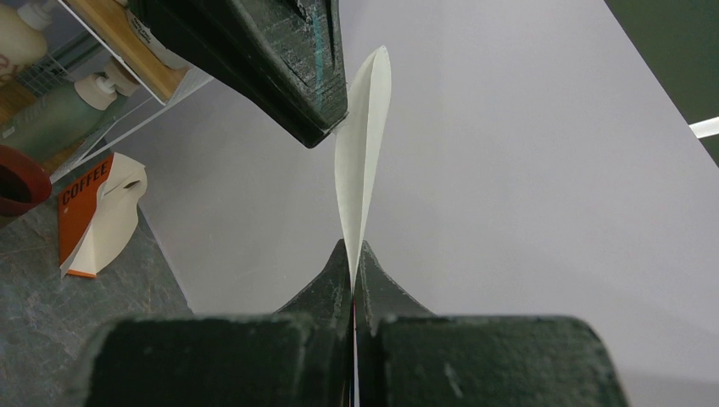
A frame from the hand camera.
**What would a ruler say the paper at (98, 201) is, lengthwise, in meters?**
0.16 meters

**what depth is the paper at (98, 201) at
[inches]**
20 inches

